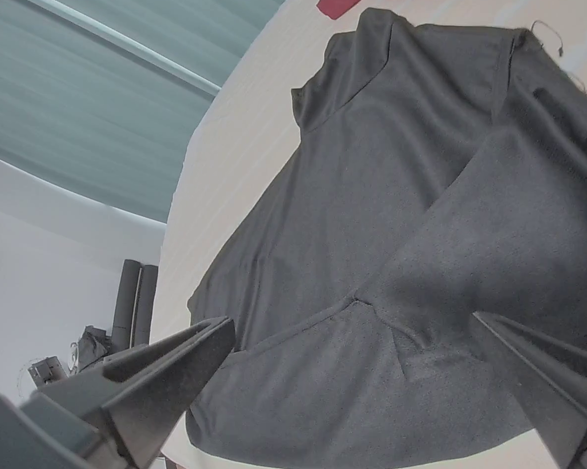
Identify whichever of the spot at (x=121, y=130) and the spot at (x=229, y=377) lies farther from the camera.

The spot at (x=121, y=130).

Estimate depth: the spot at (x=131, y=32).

Approximately 110.6 cm.

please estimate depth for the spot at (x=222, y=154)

Approximately 65.2 cm.

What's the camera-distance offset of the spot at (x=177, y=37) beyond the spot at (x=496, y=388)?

Approximately 109.0 cm.

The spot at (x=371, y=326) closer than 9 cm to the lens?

No.

